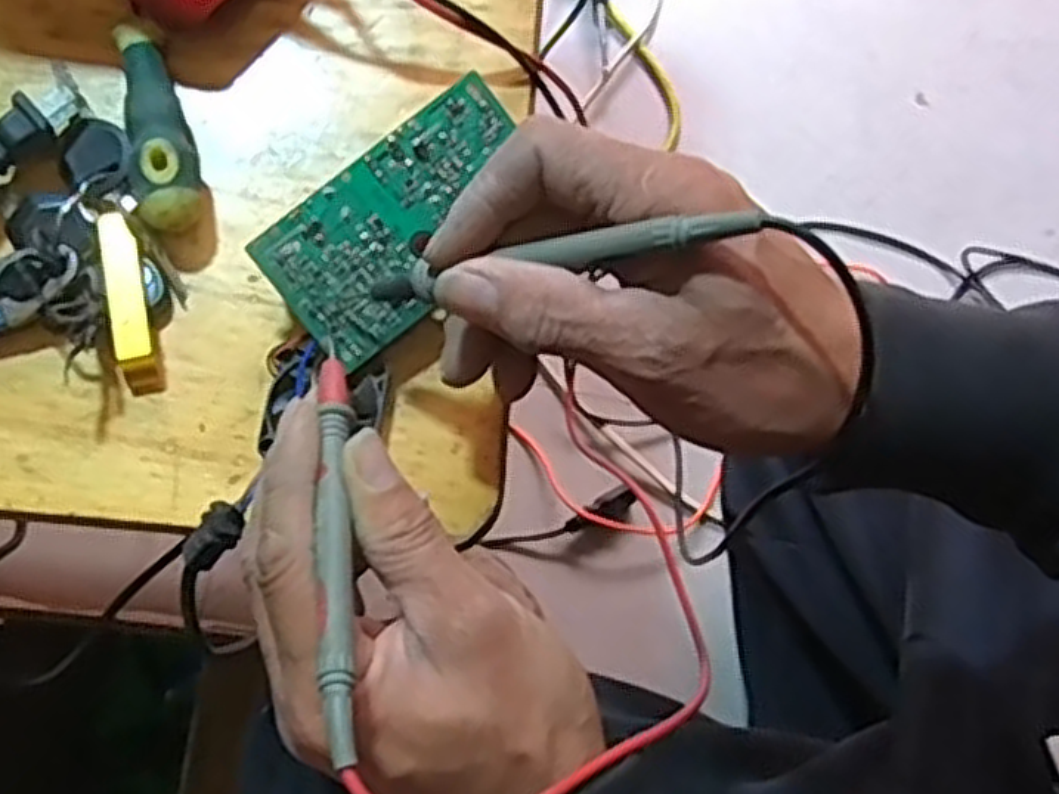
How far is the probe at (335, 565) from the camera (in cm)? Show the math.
Edges: (335, 361), (332, 769)
Real size ~ 12.0 cm
Size in the image = sqrt((335 - 332)**2 + (769 - 361)**2) = 408 px
Focal length ~ 1060 px
Distance from the camera = focal length * real size / size in the image = 1060 * 12.0 / 408 = 31.2 cm
